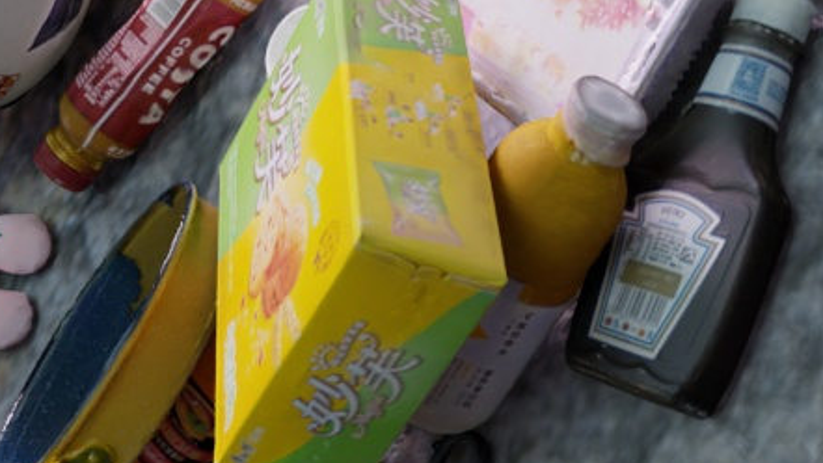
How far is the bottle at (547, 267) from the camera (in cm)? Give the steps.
Edges: (588, 76), (486, 421)
Real size ≈ 16.4 cm
Size in pixels = sqrt((588 - 486)^2 + (421 - 76)^2) = 360 px
Focal length ≈ 1710 px
Distance = focal length * real size / size in pixels = 1710 * 16.4 / 360 = 77.9 cm
